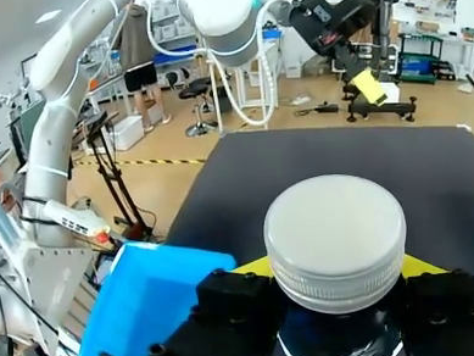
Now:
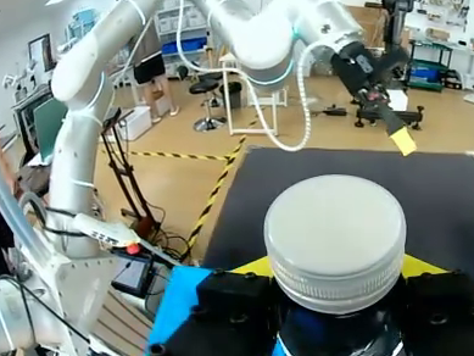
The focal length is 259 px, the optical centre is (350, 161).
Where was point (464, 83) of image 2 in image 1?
[457, 73]
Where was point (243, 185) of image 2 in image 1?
[213, 168]
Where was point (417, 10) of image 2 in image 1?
[404, 3]
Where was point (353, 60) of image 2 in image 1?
[311, 11]
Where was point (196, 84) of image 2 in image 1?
[186, 89]
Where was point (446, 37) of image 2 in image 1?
[436, 28]
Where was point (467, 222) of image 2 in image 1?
[461, 193]
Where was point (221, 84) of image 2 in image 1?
[210, 88]
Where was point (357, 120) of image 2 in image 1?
[349, 115]
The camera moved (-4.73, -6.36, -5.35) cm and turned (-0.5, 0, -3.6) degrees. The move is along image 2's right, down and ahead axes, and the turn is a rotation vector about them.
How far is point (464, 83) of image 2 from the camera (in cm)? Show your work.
Match in image 1: (457, 73)
Lens distortion: too large to triangulate
Depth by eye ≈ 406.5 cm
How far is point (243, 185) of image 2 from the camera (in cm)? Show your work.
Match in image 1: (213, 168)
Lens distortion: too large to triangulate
Depth by eye ≈ 54.5 cm
